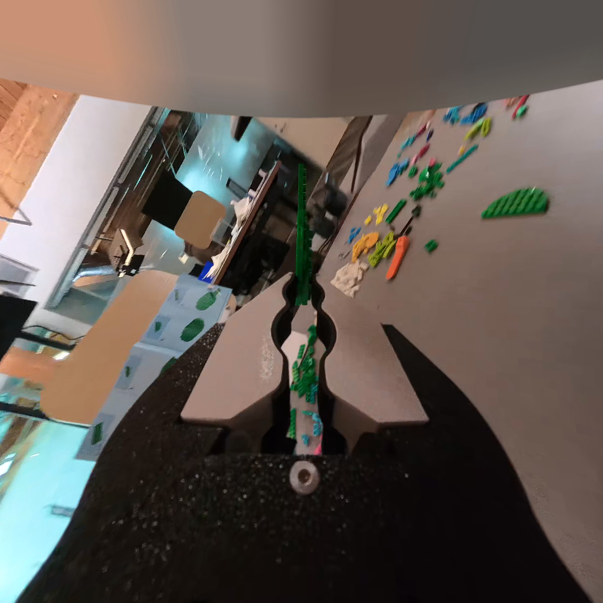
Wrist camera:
The depth of the pale-blue booklet at (x=182, y=323) is 20.8 inches.
The pale-blue booklet at (x=182, y=323) and the thin green plate at (x=302, y=228) sit about 18.4 inches from each other.
A straight line from the grey worktop at (x=489, y=326) to the spot at (x=67, y=314) would be 179.3 inches long.
The photo places the grey worktop at (x=489, y=326) at a depth of 9.7 inches.
The camera sees the half-round green plate at (x=515, y=203) at a depth of 10.8 inches.
In the real scene, the half-round green plate at (x=515, y=203) and the spot at (x=61, y=374) are separated by 26.5 inches, point to point.
By my estimate, the spot at (x=67, y=314) is 132.8 inches from the camera.
The thin green plate at (x=302, y=228) sits 5.5 inches from the camera.
